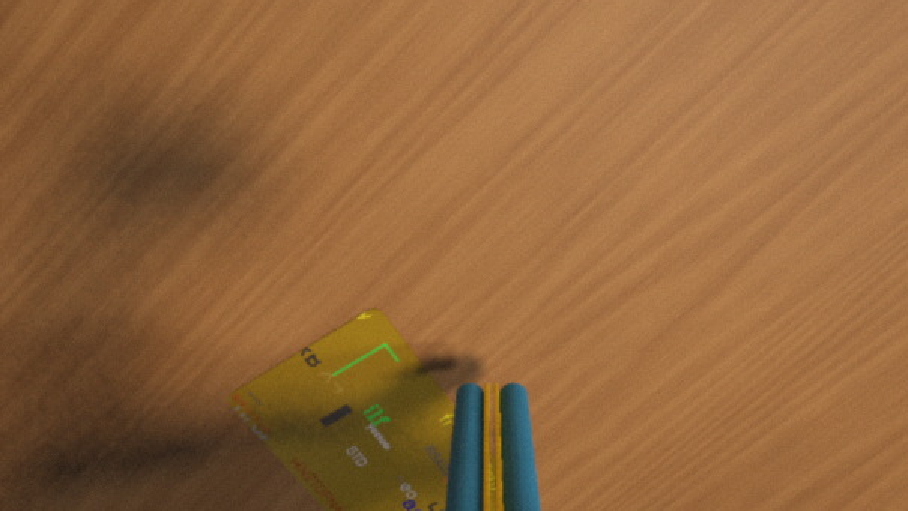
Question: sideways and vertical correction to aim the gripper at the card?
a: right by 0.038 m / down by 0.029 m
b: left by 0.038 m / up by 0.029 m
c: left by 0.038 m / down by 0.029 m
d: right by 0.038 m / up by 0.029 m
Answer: c

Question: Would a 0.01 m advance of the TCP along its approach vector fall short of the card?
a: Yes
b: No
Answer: a

